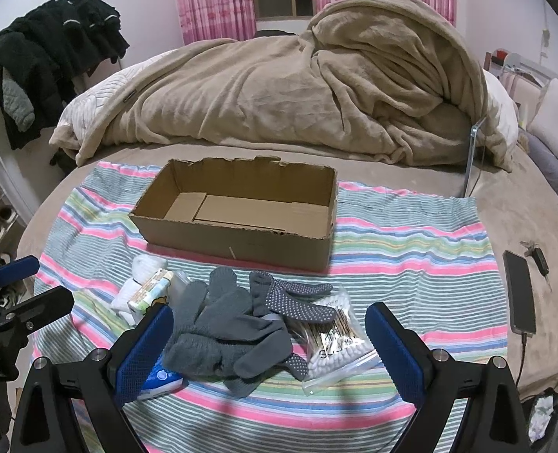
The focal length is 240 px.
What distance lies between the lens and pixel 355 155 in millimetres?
496

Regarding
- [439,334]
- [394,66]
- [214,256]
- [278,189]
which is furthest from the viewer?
[394,66]

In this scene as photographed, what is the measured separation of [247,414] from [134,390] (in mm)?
166

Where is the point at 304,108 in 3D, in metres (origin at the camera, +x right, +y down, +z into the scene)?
(0.053, -0.243, 0.455)

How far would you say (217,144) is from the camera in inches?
21.81

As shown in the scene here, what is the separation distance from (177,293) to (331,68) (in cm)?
51.2

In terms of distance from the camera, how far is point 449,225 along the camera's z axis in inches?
12.99

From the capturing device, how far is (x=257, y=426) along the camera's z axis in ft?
0.541

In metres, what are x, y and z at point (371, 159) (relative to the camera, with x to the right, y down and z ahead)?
(0.205, -0.149, 0.492)

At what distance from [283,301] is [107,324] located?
0.217m

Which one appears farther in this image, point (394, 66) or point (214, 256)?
point (394, 66)

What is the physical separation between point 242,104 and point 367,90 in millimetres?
267

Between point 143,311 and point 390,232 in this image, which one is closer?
point 143,311

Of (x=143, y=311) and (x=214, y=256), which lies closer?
(x=143, y=311)

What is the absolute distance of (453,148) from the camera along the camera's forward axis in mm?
433

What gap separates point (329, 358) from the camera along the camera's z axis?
0.191 metres

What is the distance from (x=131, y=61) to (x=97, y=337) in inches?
97.70

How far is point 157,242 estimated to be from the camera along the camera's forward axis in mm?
310

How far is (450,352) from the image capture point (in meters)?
0.194

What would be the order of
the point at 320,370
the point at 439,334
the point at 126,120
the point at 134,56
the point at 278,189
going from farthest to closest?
the point at 134,56 > the point at 126,120 > the point at 278,189 > the point at 439,334 > the point at 320,370

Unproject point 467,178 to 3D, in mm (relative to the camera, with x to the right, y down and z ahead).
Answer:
(364, -95, 353)

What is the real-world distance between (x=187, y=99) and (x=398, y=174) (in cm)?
51.0

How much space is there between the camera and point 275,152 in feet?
1.689
